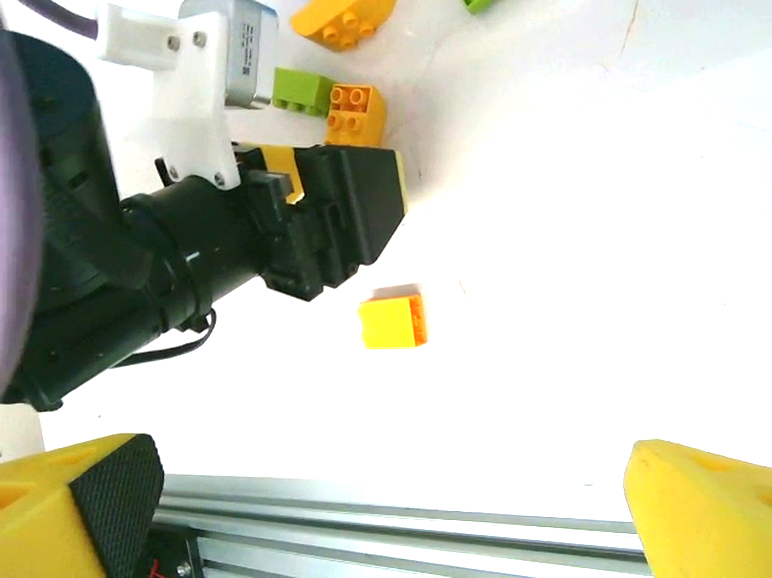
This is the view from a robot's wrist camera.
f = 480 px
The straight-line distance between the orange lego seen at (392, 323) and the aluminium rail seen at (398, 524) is 6 inches.
